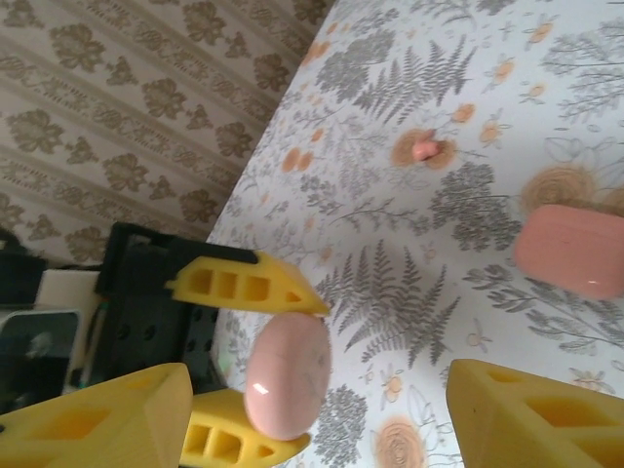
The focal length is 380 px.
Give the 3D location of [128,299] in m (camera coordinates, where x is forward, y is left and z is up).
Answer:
(0.163, 0.080, -0.028)

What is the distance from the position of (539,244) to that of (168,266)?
0.196 metres

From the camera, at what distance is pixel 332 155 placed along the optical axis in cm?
45.7

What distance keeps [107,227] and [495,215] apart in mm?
624

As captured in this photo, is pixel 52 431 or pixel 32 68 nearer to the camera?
pixel 52 431

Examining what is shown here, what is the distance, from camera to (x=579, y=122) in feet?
0.795

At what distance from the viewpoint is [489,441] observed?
0.240 feet

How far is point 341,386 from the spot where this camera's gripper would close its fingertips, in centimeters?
23.6

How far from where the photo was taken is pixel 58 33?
0.545 metres

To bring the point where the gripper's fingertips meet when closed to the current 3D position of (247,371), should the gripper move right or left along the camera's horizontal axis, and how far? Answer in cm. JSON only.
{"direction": "left", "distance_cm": 2.6}

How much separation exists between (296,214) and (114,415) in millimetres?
404

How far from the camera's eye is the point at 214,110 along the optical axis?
0.678 metres

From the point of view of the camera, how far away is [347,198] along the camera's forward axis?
1.316 ft

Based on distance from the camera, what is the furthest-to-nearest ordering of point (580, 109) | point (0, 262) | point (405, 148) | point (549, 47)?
point (405, 148)
point (549, 47)
point (580, 109)
point (0, 262)

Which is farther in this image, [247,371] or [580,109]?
[580,109]

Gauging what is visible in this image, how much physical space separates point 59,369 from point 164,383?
3.17 inches

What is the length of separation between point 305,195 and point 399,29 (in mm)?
227

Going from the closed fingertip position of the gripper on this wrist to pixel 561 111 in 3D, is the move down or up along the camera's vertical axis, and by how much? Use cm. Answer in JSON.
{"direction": "up", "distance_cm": 11.8}

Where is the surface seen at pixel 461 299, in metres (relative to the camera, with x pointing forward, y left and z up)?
(0.259, -0.100, -0.045)

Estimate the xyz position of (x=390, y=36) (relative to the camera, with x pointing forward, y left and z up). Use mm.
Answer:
(460, -92, 240)

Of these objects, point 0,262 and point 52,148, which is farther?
point 52,148

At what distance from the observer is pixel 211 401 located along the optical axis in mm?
158

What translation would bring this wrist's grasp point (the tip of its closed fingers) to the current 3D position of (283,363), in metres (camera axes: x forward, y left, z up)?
(0.042, 0.012, -0.010)

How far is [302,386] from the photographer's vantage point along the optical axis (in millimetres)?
139

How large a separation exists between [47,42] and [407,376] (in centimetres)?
64.8

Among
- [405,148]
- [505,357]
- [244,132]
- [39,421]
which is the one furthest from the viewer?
[244,132]

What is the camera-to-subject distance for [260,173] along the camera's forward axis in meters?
0.601
